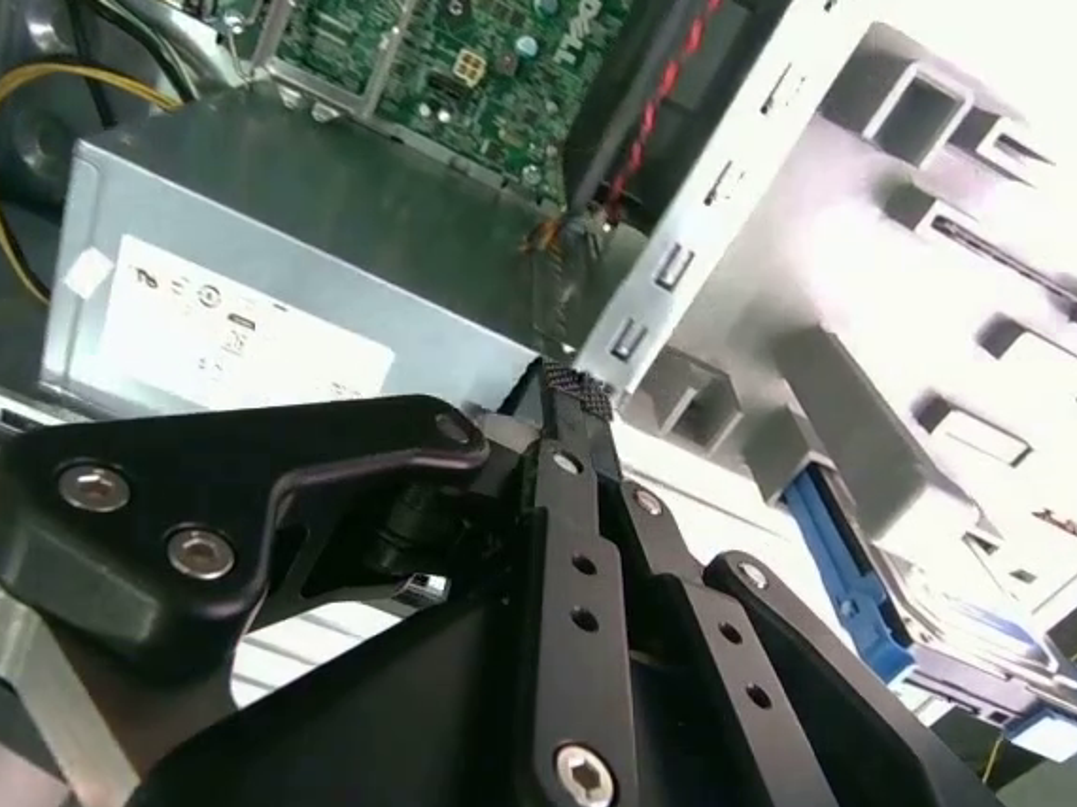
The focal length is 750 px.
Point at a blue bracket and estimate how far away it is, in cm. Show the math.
Location: (858, 594)
Opposite edges: (827, 589), (869, 568)
Apparent size = sqrt((869 - 827)^2 + (589 - 568)^2) = 47 px
Actual size ≈ 1.9 cm
Distance = focal length * actual size / apparent size = 750 * 1.9 / 47 = 30.3 cm
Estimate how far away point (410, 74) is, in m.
0.303
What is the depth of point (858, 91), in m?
0.293
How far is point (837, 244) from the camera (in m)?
0.342
